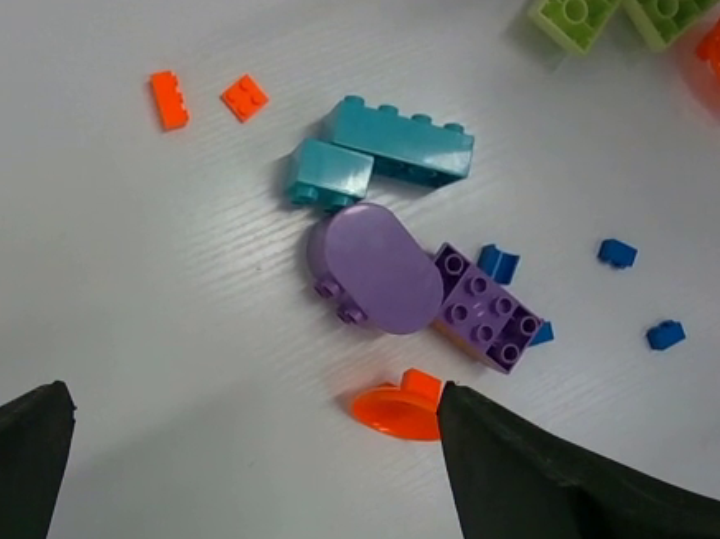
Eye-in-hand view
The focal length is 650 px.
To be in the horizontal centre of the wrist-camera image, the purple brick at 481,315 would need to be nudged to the left.
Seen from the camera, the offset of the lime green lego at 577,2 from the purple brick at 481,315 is 48 mm right, 150 mm up and 5 mm forward.
